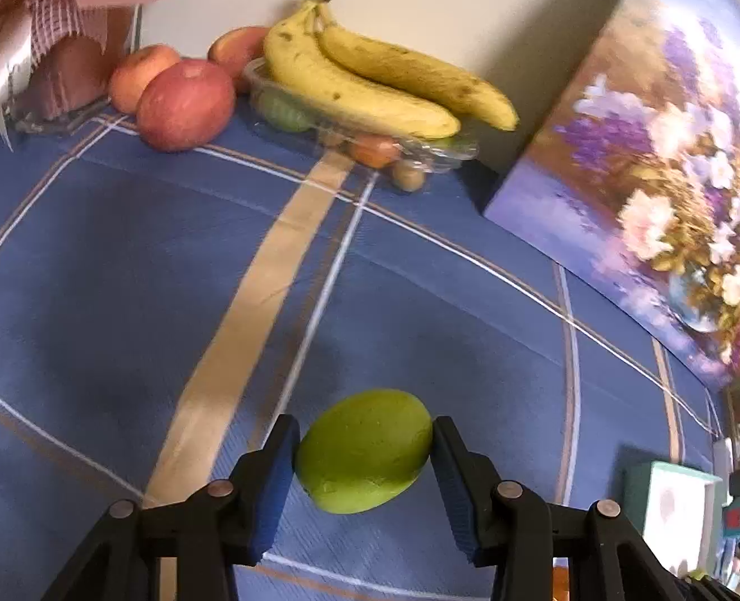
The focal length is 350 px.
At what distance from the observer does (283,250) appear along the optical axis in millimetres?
199

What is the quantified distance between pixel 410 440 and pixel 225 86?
0.26m

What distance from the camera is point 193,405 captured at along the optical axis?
139 mm

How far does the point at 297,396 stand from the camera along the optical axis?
160mm

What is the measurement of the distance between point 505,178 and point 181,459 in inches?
11.89

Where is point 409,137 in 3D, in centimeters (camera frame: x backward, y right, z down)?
(-23.2, 2.9, -12.0)

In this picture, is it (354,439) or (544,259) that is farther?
(544,259)

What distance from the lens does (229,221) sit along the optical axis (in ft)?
0.65

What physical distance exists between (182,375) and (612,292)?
397 millimetres

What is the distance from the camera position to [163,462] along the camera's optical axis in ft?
0.40

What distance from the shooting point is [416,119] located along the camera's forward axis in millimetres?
228

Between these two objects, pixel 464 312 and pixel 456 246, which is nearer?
pixel 464 312

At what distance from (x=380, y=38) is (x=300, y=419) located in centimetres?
31.8

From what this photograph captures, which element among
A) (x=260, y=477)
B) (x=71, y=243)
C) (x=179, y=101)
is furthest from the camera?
(x=179, y=101)

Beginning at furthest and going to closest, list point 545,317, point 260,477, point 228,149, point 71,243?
point 545,317 > point 228,149 > point 71,243 > point 260,477

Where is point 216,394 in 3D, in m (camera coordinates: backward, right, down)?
(-0.146, -0.072, 0.043)

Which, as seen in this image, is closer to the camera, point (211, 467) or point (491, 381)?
point (211, 467)

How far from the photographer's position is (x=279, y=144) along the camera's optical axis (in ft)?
0.82

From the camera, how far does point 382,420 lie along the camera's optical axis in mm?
103

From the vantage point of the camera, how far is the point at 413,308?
21.0cm

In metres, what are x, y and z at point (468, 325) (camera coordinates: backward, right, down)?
(-0.219, 0.064, 0.016)

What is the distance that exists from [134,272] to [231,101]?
0.480 feet
